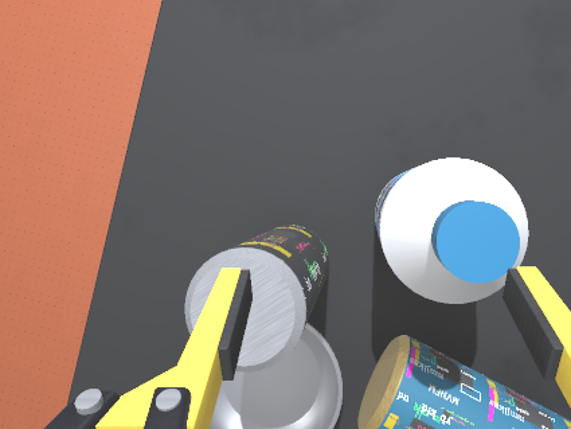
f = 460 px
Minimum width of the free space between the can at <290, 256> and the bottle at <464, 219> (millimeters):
37
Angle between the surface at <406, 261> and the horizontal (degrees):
55
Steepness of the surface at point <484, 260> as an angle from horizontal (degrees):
0
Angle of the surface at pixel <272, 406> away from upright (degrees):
90
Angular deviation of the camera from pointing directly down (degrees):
10
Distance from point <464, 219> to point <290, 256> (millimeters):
84
